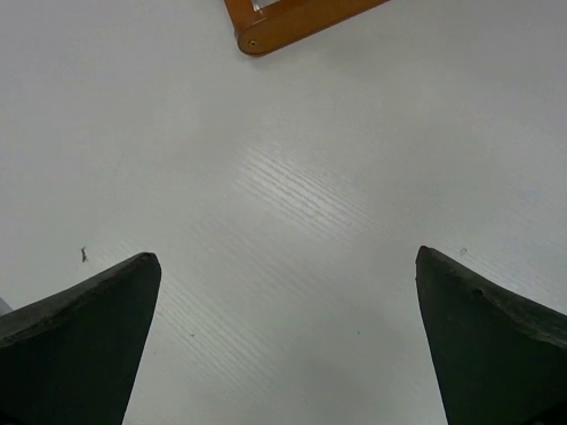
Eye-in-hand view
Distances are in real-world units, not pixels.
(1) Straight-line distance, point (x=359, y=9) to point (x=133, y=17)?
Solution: 204 millimeters.
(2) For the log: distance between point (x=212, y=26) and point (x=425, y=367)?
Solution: 316 millimeters.
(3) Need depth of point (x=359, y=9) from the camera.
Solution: 349 millimeters.
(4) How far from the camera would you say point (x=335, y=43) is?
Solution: 355 millimeters.
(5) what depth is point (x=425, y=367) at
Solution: 293 millimeters.
